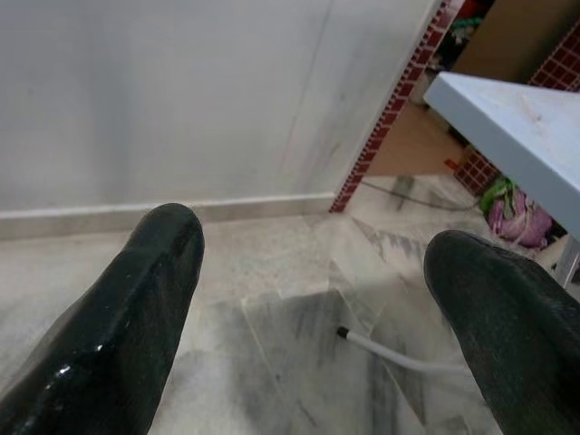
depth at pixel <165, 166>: 38.4 in.
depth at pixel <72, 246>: 38.3 in.
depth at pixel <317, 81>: 38.7 in.
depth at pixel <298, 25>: 33.7 in.
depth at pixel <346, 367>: 38.5 in.
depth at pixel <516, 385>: 2.7 in.
